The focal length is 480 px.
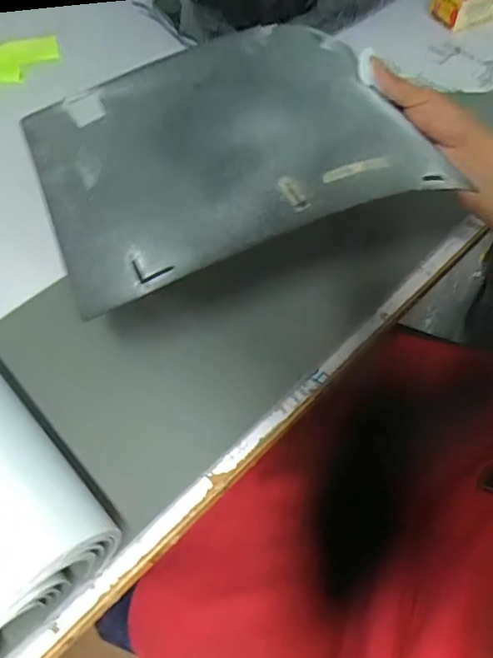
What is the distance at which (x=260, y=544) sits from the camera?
496 millimetres

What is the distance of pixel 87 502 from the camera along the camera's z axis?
1.103 feet

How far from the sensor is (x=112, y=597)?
36.5 centimetres

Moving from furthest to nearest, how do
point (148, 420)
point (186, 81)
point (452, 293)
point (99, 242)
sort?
1. point (452, 293)
2. point (148, 420)
3. point (186, 81)
4. point (99, 242)

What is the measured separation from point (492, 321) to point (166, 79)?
0.738 meters

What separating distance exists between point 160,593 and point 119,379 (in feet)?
0.706

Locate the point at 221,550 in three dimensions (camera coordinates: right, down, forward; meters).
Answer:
(-0.026, 0.230, 0.498)

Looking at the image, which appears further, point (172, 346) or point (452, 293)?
point (452, 293)

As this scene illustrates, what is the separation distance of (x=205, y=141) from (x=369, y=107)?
15.0 cm

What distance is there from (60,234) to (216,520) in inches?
13.47

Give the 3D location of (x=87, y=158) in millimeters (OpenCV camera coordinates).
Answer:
(-132, -141, 397)

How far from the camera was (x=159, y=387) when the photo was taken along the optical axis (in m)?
0.534

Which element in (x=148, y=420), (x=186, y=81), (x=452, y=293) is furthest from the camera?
(x=452, y=293)

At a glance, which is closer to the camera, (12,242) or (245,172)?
(245,172)

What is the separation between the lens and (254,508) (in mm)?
530

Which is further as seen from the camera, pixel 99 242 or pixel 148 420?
pixel 148 420

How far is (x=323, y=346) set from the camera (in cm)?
55.9

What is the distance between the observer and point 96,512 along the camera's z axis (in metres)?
0.331

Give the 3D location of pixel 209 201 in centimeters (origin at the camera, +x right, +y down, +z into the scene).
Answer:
(-2.8, -9.5, 35.6)

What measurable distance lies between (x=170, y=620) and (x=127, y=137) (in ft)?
1.372

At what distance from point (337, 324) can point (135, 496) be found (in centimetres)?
30.8

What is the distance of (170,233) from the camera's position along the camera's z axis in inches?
13.87

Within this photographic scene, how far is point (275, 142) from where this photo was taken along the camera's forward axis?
0.380 metres
